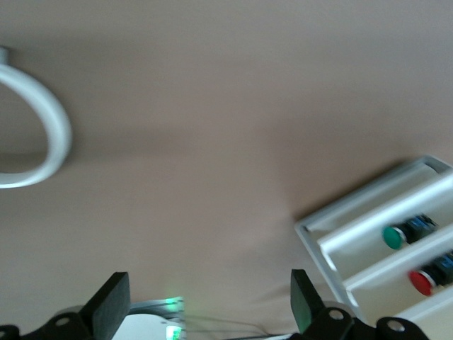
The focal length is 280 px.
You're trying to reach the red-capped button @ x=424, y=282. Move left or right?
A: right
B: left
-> A
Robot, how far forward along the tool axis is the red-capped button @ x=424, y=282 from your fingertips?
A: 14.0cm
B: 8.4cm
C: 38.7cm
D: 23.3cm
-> D
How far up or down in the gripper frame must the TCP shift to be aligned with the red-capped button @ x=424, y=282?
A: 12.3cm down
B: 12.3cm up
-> A
